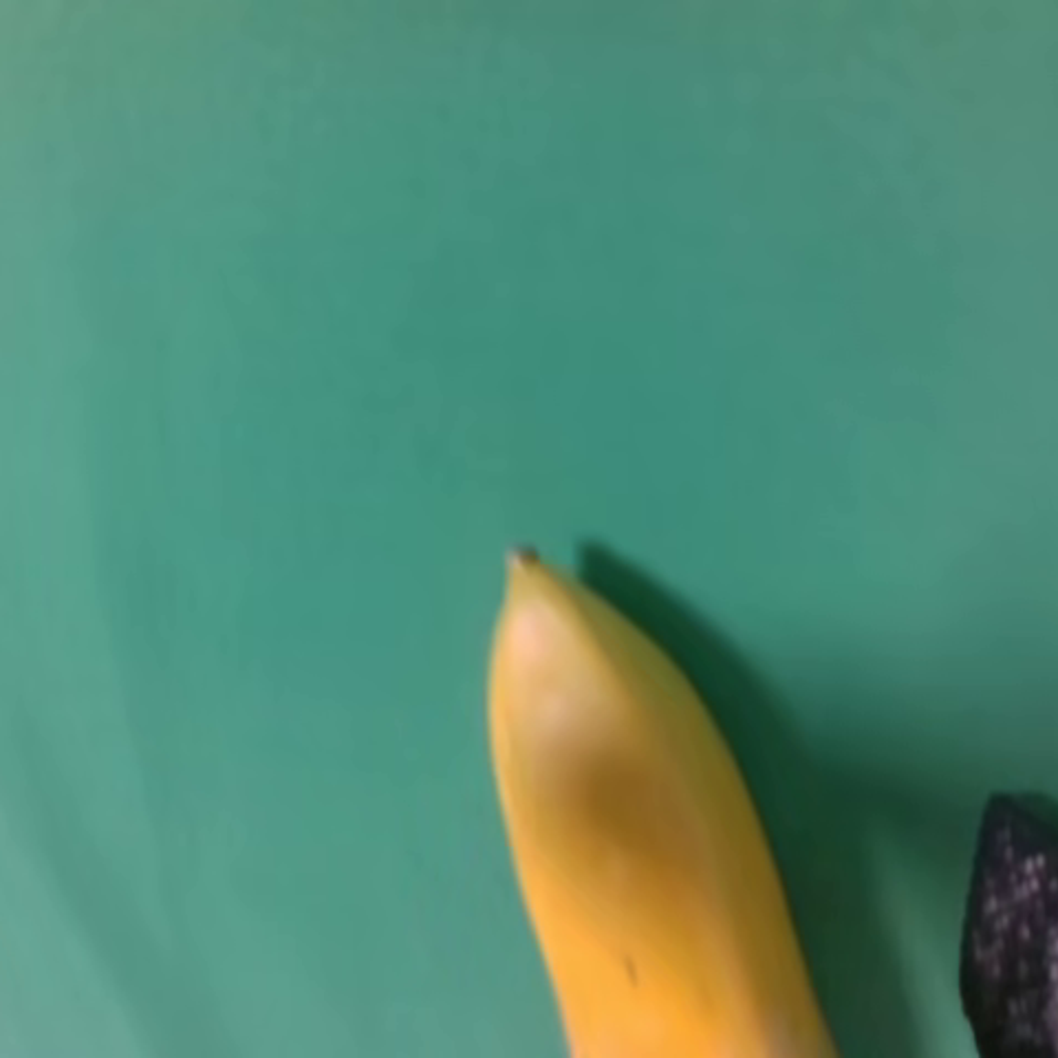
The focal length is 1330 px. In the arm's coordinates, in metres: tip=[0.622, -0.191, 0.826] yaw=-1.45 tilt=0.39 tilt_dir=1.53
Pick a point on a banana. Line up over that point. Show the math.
Banana: at (646, 871)
Spot straight below the gripper: (585, 653)
Offset right in the picture: about 0.010 m
Offset up in the picture: about -0.024 m
Picture right, in the arm's axes = (cos(yaw), sin(yaw)) = (cos(-1.45), sin(-1.45)) = (0.121, -0.993)
Picture up, in the arm's axes = (-sin(yaw), cos(yaw)) = (0.993, 0.121)
Move = offset right * picture right + offset up * picture up = 0.010 * (0.121, -0.993) + (-0.024) * (0.993, 0.121) = (-0.023, -0.013) m
Goal = tip + move = (0.622, -0.191) + (-0.023, -0.013) = (0.599, -0.204) m
Distance to move = sqrt((-0.023)^2 + (-0.013)^2) = 0.026 m
Already lined up (within 0.02 m)? 0.026 >= 0.02, so no
